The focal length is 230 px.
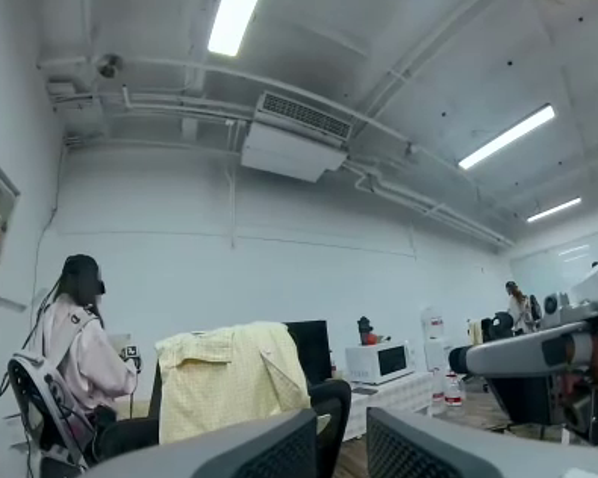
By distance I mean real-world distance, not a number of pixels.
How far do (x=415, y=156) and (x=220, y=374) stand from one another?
3.730 m

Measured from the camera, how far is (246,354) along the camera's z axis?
337 millimetres

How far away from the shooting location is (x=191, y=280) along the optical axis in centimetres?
196.6

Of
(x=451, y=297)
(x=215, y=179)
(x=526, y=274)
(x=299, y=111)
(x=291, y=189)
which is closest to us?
(x=299, y=111)

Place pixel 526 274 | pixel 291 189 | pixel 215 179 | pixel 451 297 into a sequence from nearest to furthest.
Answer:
pixel 215 179 → pixel 291 189 → pixel 451 297 → pixel 526 274

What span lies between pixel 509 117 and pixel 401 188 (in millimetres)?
2039

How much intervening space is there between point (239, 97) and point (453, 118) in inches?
103.91

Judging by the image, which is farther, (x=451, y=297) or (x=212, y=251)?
(x=451, y=297)

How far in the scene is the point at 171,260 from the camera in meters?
1.976

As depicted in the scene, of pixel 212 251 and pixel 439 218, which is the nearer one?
pixel 212 251

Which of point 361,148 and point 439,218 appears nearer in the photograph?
point 361,148

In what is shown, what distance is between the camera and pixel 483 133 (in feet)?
8.995

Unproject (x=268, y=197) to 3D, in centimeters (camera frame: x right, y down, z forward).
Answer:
(-34.2, -47.1, 265.2)

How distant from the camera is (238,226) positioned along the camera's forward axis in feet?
7.753

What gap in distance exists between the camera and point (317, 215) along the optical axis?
110.91 inches

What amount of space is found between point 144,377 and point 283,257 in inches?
66.25

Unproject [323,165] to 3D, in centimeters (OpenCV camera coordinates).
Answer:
(24.7, -80.6, 251.4)

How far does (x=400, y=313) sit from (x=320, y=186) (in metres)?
1.991

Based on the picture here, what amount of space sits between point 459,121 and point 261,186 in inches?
109.34

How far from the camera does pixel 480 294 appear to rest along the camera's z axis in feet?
12.415

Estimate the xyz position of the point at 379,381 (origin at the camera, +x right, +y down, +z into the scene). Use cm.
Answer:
(48.2, 87.6, 115.7)

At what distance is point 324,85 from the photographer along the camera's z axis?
2.264 meters

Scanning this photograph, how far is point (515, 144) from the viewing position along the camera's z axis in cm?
286.5
